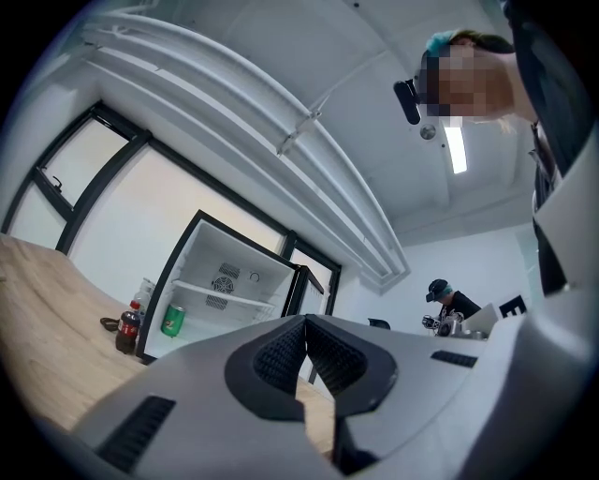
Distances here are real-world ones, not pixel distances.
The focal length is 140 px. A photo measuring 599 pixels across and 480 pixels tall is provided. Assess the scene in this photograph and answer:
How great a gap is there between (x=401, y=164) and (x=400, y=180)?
304 millimetres

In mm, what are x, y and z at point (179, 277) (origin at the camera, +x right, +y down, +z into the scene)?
(-440, 132, 400)

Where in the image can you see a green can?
(172, 322)

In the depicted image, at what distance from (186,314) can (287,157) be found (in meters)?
1.101

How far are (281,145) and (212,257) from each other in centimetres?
84.4

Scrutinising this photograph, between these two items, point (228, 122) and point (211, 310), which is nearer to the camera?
point (211, 310)

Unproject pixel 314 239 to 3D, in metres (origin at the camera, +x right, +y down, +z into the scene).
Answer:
(0.138, -0.016, 1.513)

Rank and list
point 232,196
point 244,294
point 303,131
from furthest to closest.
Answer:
point 232,196 > point 303,131 > point 244,294

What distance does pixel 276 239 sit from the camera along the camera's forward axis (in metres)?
1.399

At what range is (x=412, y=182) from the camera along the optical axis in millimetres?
1937

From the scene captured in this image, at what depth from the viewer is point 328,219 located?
148.8 centimetres

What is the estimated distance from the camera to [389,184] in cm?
211.8

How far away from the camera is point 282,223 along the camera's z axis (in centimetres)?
140.3

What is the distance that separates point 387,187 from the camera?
218.3cm

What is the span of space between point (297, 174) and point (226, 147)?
0.599 metres

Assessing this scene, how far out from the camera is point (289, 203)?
1.172 m

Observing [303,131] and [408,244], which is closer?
[303,131]

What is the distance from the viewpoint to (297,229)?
1.427m

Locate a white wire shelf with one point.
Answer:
(234,298)
